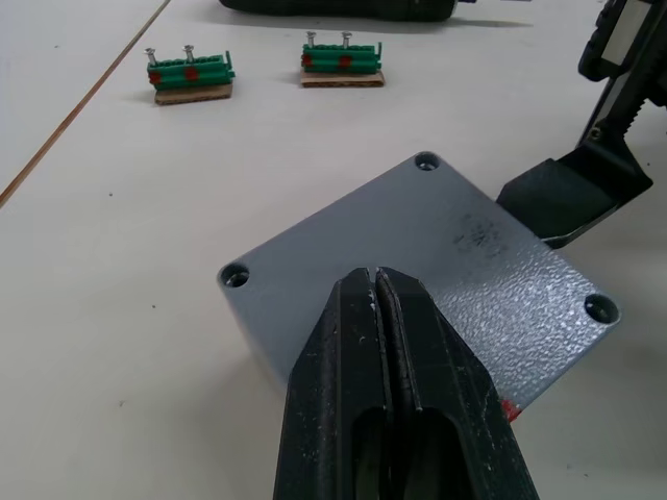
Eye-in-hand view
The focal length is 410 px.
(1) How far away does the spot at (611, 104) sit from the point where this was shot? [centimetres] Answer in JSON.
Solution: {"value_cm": 14.3}
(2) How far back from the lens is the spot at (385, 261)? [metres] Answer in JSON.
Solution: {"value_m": 0.116}
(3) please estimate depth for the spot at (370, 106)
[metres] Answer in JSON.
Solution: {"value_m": 0.234}
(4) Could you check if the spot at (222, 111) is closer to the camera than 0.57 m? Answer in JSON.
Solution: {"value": true}
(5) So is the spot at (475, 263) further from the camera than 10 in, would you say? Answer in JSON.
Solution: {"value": false}
